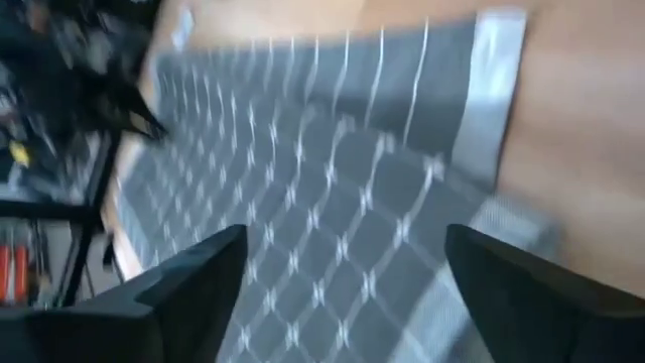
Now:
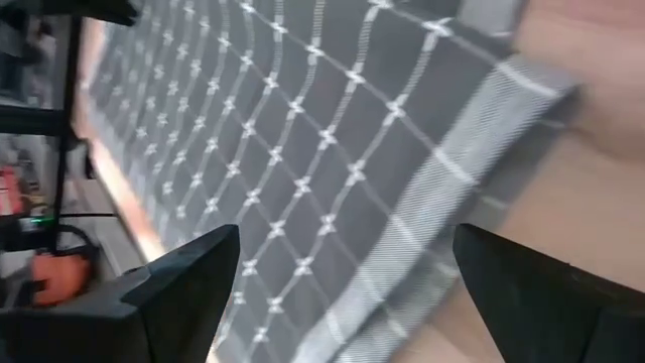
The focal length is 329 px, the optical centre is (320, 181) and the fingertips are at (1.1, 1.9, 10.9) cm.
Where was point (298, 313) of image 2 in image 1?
out of view
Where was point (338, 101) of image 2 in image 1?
[350, 220]
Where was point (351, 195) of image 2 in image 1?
[364, 308]
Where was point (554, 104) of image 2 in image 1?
[538, 236]
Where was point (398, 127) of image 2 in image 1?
[405, 249]
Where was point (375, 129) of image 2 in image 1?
[384, 247]
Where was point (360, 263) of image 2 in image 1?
out of view
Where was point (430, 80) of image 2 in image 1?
[430, 211]
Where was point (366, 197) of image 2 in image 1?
[379, 311]
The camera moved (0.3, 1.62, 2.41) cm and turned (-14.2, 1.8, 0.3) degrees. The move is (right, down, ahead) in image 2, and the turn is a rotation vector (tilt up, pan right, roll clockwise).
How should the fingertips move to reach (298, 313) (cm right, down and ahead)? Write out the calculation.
Match in image 1: out of view, so can't triangulate
Depth by eye ≈ 20.0 cm
Right of the camera = (x - centre x) · depth / focal length = (298 - 320) · 20.0 / 329 = -1.3 cm
Down from the camera = (y - centre y) · depth / focal length = (313 - 181) · 20.0 / 329 = 8.0 cm
From the fingertips = (right, down, depth) - fingertips = (-1.3, 8.0, 20.0) - (1.1, 1.9, 10.9) = (-2.4, 6.1, 9.1) cm
If I closed now, would that point be between the fingertips? no
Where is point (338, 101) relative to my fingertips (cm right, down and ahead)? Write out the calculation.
Match in image 1: (350, 220)
Lens distortion: small
Without the rotation = (350, 220) rotated by (14.2, -1.8, -0.3) degrees = (340, 138)
Parallax in y = 138 - 101 = 37 px
Pixels from centre = 138 - 181 = -43 px
Depth = (focal length · move down - pixels from centre · move ahead) / parallax = (329 · 1.62 - (-43) · 2.41) / 37 = (532.98 - (-103.63)) / 37 = 636.61 / 37 = 17.2 cm
Right of the camera = (x - centre x) · depth / focal length = (338 - 320) · 17.2 / 329 = 0.9 cm
Down from the camera = (y - centre y) · depth / focal length = (101 - 181) · 17.2 / 329 = -4.2 cm
From the fingertips = (right, down, depth) - fingertips = (0.9, -4.2, 17.2) - (1.1, 1.9, 10.9) = (-0.2, -6.1, 6.3) cm
If I closed now, would that point be between the fingertips? no
